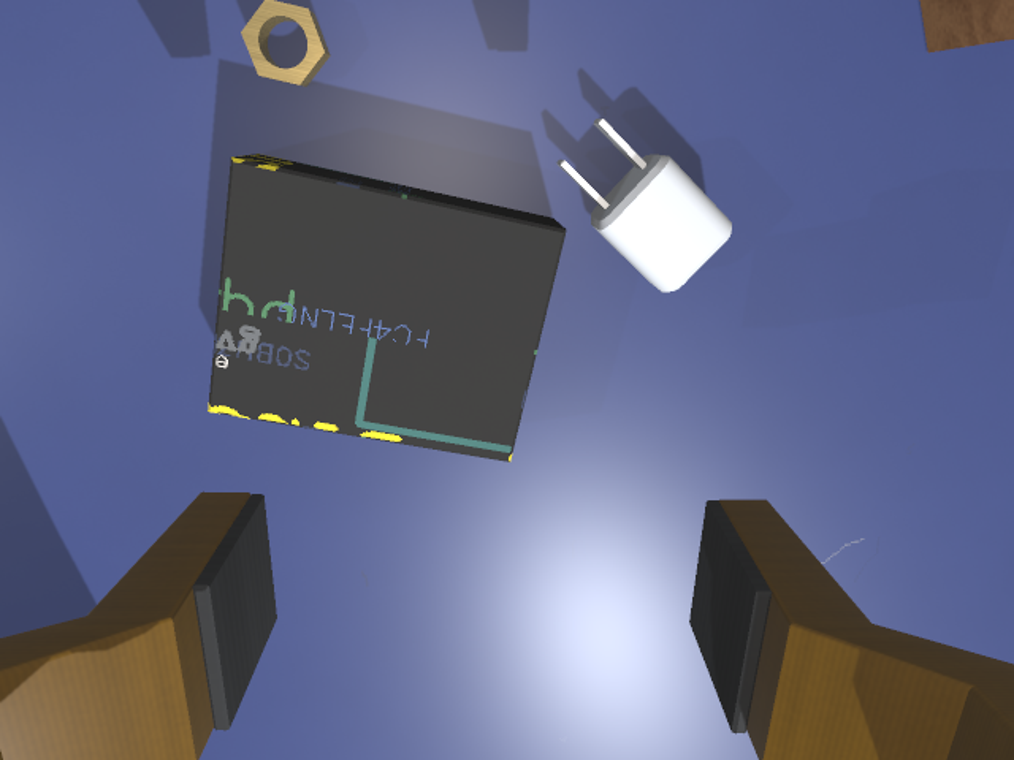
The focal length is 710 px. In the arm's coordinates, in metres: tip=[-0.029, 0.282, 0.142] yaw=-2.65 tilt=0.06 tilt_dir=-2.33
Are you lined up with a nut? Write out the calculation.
Nut: at (262, 32)
Spot straight below the gripper: (472, 389)
Error right in the picture ≈ -0.047 m
Error up in the picture ≈ 0.079 m
Picture right, in the arm's axes = (cos(yaw), sin(yaw)) = (cos(-2.65), sin(-2.65)) = (-0.882, -0.472)
Picture up, in the arm's axes = (-sin(yaw), cos(yaw)) = (0.472, -0.882)
Move = error right · picture right + error up · picture up = -0.047 · (-0.882, -0.472) + 0.079 · (0.472, -0.882) = (0.079, -0.047) m
Goal = tip + move = (-0.029, 0.282) + (0.079, -0.047) = (0.050, 0.235) m
Length of the move = √(0.079² + (-0.047)²) = 0.092 m
Lined up (within 0.02 m)? 0.092 ≥ 0.02, so no
